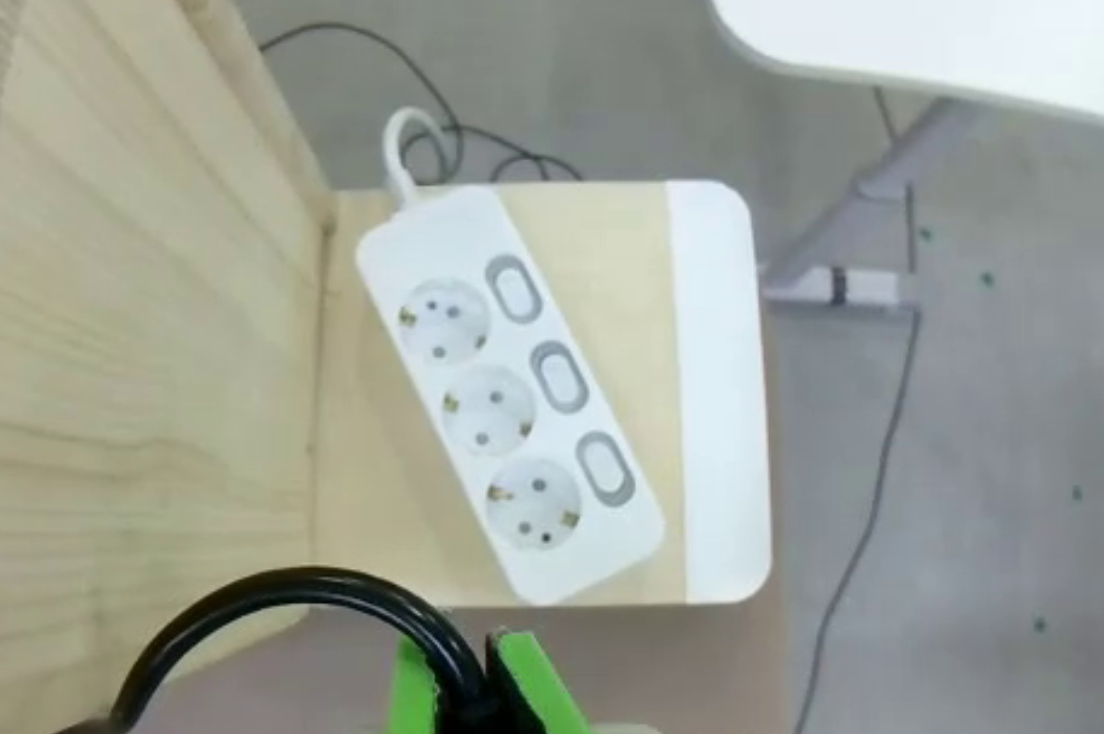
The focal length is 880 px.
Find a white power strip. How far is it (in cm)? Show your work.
Pixel: (508, 423)
Edges: (413, 203), (601, 578)
Size in the image = √((601 - 413)² + (578 - 203)²) = 419 px
Physical size ≈ 17.4 cm
Depth = focal length · physical size / size in the image = 880 · 17.4 / 419 = 36.5 cm
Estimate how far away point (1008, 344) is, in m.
1.286
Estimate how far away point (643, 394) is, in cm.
38.3
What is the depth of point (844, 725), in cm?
124.7
